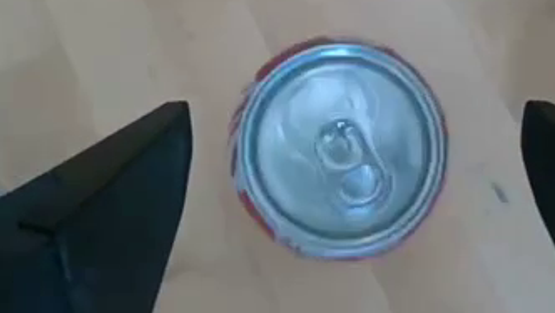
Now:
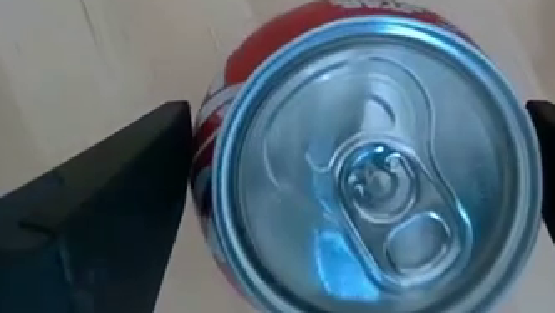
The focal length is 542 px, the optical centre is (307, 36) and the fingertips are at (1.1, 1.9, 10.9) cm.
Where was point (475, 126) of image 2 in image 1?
[403, 111]
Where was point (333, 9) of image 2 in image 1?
[309, 39]
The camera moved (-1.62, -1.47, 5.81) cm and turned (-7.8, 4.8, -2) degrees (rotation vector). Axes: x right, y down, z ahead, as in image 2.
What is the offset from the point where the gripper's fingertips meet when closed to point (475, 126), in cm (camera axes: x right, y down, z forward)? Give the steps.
Match in image 1: (403, 111)
Lens distortion: small
Corrected for the turn = (403, 111) rotated by (7.8, -4.8, 2) degrees = (355, 39)
Parallax in x = 355 - 475 = -120 px
Pixels from centre = 355 - 307 = 48 px
Depth = (focal length * move right - pixels from centre * move ahead) / parallax = (542 * (-1.62) - 48 * 5.81) / (-120) = (-878.04 - 278.88) / (-120) = -1156.92 / (-120) = 9.6 cm
Right of the camera = (x - centre x) * depth / focal length = (475 - 307) * 9.6 / 542 = 3.0 cm
Down from the camera = (y - centre y) * depth / focal length = (126 - 36) * 9.6 / 542 = 1.6 cm
From the fingertips = (right, down, depth) - fingertips = (3.0, 1.6, 9.6) - (1.1, 1.9, 10.9) = (1.9, -0.3, -1.3) cm
Would the fingertips close on that exact spot? yes
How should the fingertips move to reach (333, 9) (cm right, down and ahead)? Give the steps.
Match in image 1: (309, 39)
Lens distortion: small
Corrected for the turn = (309, 39) rotated by (7.8, -4.8, 2) degrees = (264, -36)
Parallax in x = 264 - 333 = -69 px
Pixels from centre = 264 - 307 = -43 px
Depth = (focal length * move right - pixels from centre * move ahead) / parallax = (542 * (-1.62) - (-43) * 5.81) / (-69) = (-878.04 - (-249.83)) / (-69) = -628.21 / (-69) = 9.1 cm
Right of the camera = (x - centre x) * depth / focal length = (333 - 307) * 9.1 / 542 = 0.4 cm
Down from the camera = (y - centre y) * depth / focal length = (9 - 36) * 9.1 / 542 = -0.5 cm
From the fingertips = (right, down, depth) - fingertips = (0.4, -0.5, 9.1) - (1.1, 1.9, 10.9) = (-0.7, -2.4, -1.8) cm
Would the fingertips close on that exact spot? no
